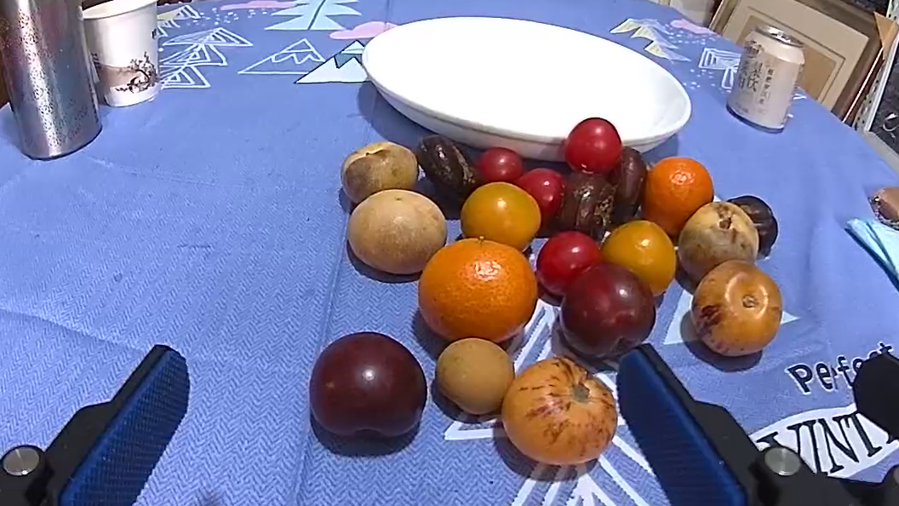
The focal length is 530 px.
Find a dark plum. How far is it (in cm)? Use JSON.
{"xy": [368, 383], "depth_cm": 16.0}
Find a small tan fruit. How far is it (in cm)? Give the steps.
Location: (473, 374)
Edges: (458, 409), (488, 341)
Size in the image = √((488 - 458)² + (409 - 341)²) = 74 px
Actual size ≈ 2.7 cm
Depth = focal length · actual size / size in the image = 530 · 2.7 / 74 = 19.3 cm
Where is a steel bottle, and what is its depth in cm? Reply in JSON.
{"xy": [40, 19], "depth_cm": 27.9}
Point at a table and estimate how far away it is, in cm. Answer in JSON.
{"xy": [153, 240], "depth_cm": 25.9}
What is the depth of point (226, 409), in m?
0.181
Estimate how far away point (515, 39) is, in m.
0.484
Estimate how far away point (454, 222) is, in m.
0.283
